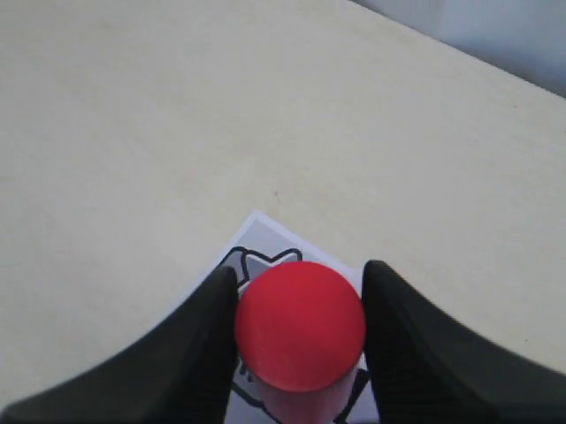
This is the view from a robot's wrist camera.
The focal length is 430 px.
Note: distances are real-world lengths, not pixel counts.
**Question:** Next, the distance between the point at (x=298, y=168) and the point at (x=517, y=45). Answer in a sentence.
**Answer:** The distance is about 15 cm.

**Question:** Farther one, the point at (x=430, y=387) or the point at (x=517, y=45)? Tell me briefly.
**Answer:** The point at (x=517, y=45), I'd say.

**Question:** Could you check if the point at (x=164, y=361) is closer to the camera than 10 cm? Answer yes or no.
**Answer:** yes

**Question:** which is nearer, the point at (x=298, y=168) or the point at (x=271, y=367)
Answer in a sentence.
**Answer:** The point at (x=271, y=367) is closer to the camera.

